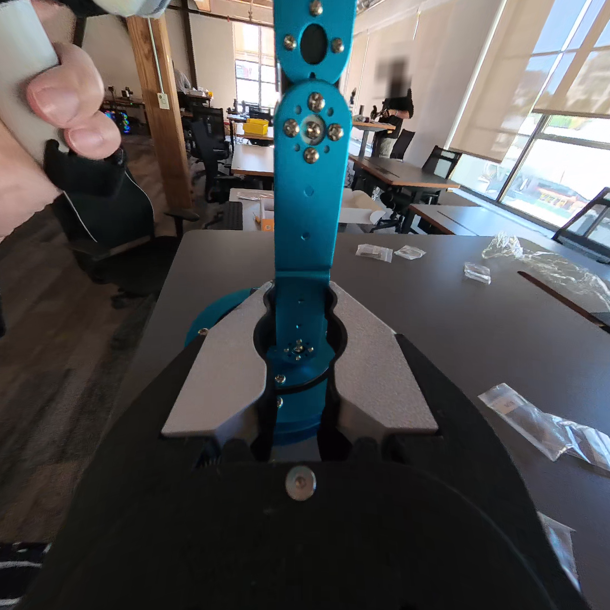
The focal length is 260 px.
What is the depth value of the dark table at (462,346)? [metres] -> Roughly 0.297 metres
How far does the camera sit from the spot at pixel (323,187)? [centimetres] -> Roughly 9.3 centimetres
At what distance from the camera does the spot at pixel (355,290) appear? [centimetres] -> Roughly 36.5 centimetres
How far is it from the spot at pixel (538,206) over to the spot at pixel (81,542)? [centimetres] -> Roughly 459.9 centimetres
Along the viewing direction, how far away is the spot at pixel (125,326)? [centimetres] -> Roughly 161.3 centimetres
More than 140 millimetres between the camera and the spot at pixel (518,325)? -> Yes
